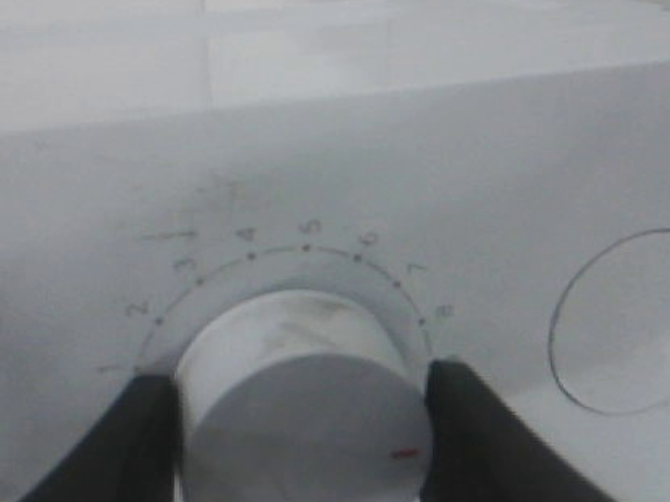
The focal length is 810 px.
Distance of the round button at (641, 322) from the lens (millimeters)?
139 mm
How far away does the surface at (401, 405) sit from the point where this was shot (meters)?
0.109 m
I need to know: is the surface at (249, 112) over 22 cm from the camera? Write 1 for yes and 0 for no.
0
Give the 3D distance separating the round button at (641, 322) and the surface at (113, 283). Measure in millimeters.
87 mm
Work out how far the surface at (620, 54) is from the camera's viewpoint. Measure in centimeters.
12.7 cm
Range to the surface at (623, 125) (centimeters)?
12.5 cm
